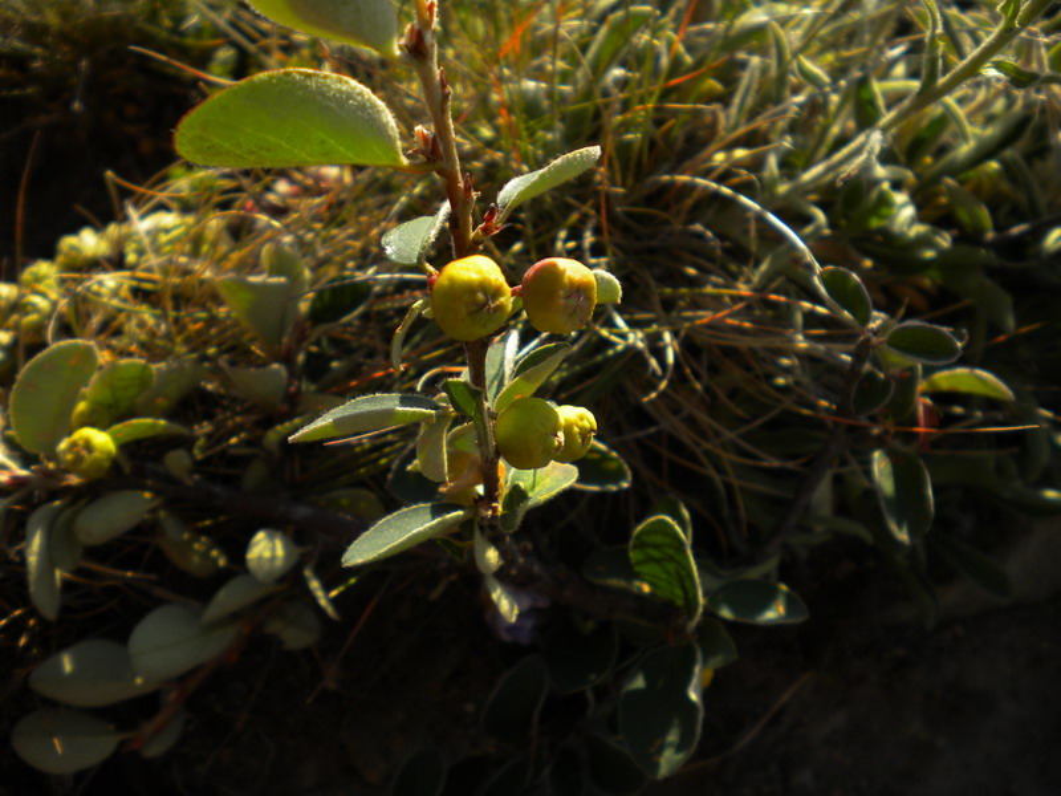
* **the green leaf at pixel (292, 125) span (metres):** 0.020
